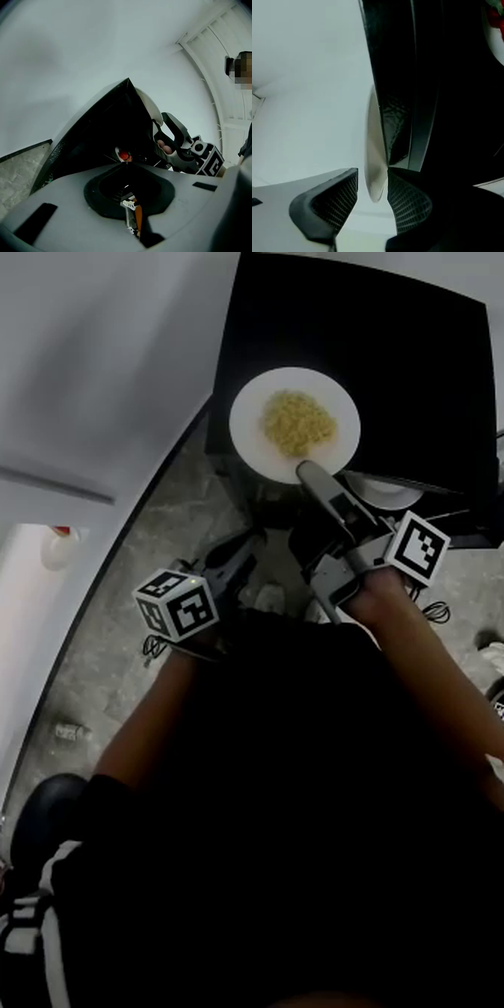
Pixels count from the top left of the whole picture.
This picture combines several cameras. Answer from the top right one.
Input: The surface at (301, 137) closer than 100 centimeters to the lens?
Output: yes
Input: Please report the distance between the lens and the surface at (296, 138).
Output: roughly 74.0 centimeters
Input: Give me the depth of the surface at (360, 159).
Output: roughly 61.4 centimeters
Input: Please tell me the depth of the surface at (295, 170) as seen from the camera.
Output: roughly 65.7 centimeters
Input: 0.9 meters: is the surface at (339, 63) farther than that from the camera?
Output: no
